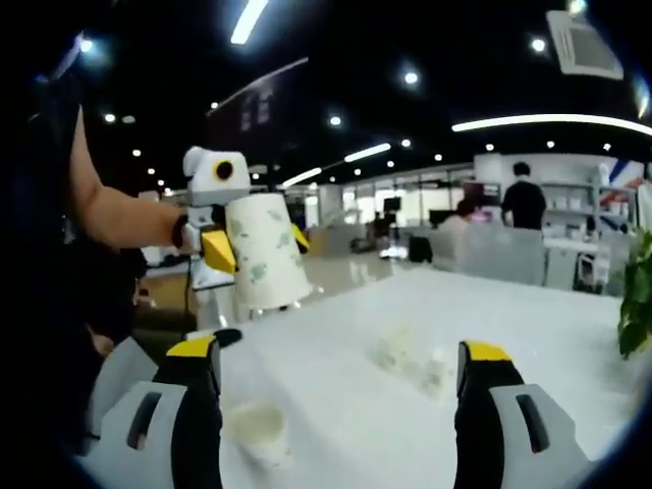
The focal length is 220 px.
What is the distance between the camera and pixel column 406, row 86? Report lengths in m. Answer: 2.16 metres.
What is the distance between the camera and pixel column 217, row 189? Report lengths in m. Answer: 0.22 metres.
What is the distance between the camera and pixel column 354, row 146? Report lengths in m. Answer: 4.48 metres.
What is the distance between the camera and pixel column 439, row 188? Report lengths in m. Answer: 5.32 metres.
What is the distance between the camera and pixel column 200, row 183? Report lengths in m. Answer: 0.20 metres.
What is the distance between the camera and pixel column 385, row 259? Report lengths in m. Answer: 5.38 metres.
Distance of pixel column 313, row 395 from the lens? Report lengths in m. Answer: 0.33 metres.
